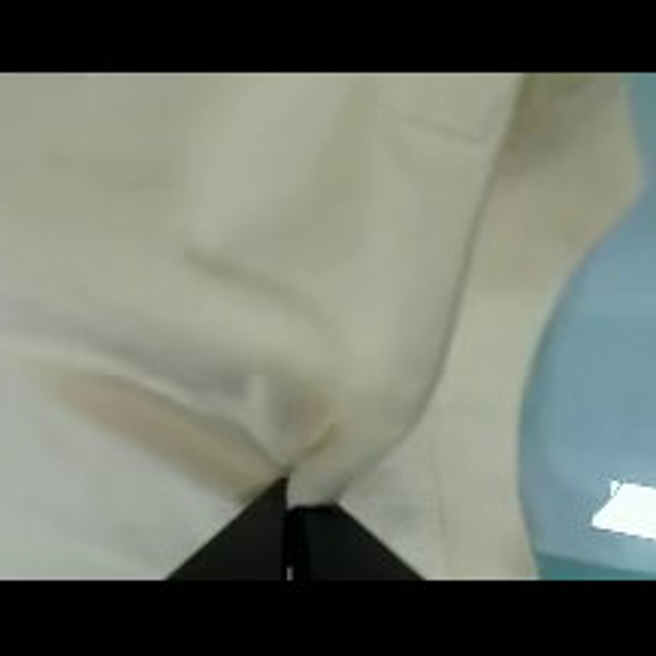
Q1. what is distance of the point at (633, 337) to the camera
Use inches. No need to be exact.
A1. 7 in

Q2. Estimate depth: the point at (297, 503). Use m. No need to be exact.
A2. 0.17 m

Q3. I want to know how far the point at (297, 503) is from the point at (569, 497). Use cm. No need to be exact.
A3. 9 cm

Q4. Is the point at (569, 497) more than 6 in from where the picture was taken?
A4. Yes

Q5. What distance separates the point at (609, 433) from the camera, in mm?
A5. 202 mm

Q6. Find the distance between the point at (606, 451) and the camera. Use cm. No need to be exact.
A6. 20 cm

